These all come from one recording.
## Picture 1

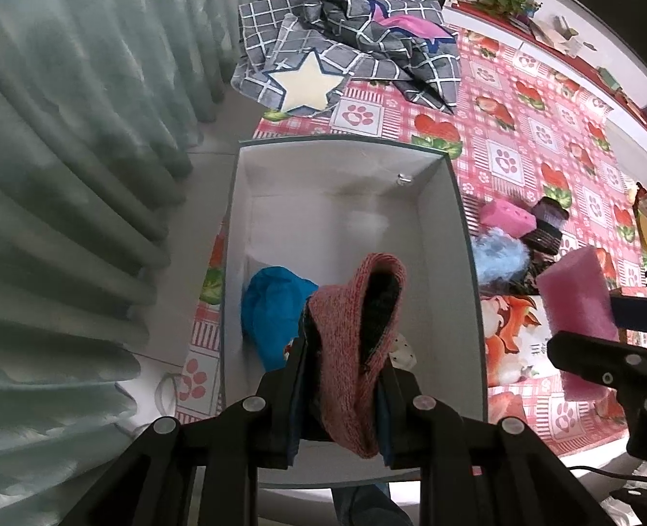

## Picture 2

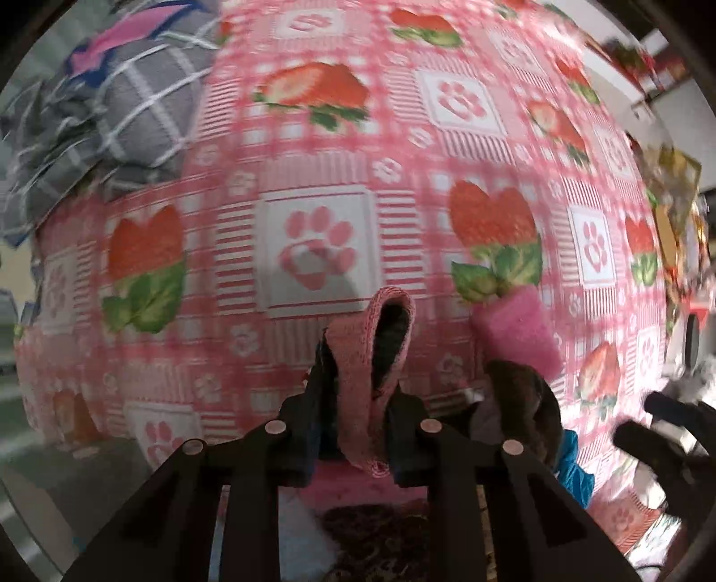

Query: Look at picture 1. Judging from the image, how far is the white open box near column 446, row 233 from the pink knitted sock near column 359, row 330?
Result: About 8.6 in.
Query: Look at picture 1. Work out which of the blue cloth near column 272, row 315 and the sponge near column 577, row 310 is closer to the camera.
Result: The sponge.
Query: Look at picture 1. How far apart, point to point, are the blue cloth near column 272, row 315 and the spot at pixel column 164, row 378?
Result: About 30.0 in.
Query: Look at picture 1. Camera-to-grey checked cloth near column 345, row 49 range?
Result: About 14.2 in.
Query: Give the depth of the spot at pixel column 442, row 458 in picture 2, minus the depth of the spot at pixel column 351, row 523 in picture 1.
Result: -12.1 in.
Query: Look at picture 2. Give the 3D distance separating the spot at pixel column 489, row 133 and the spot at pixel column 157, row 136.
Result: About 9.6 in.
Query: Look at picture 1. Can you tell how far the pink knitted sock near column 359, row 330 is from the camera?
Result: About 3.6 in.
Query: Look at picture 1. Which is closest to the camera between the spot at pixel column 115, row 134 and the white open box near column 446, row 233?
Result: The white open box near column 446, row 233.
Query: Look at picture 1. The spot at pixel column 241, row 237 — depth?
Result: About 10.8 in.
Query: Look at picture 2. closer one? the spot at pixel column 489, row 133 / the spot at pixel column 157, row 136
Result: The spot at pixel column 157, row 136.
